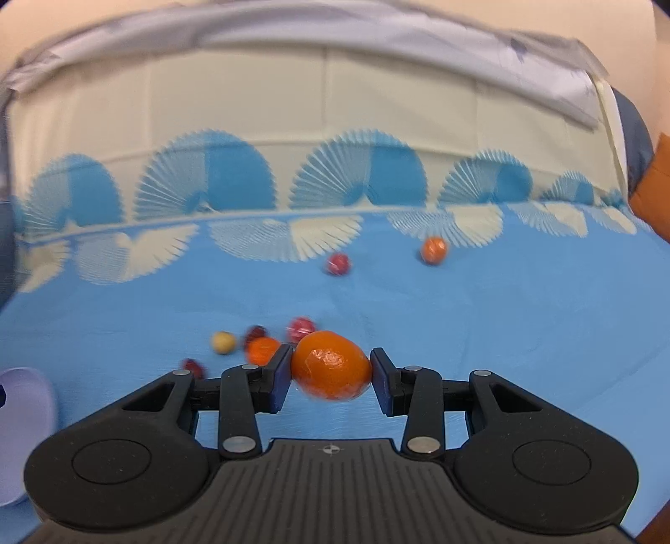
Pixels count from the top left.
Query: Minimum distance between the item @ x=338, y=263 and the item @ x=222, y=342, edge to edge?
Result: 17cm
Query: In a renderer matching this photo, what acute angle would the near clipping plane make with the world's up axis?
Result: 37°
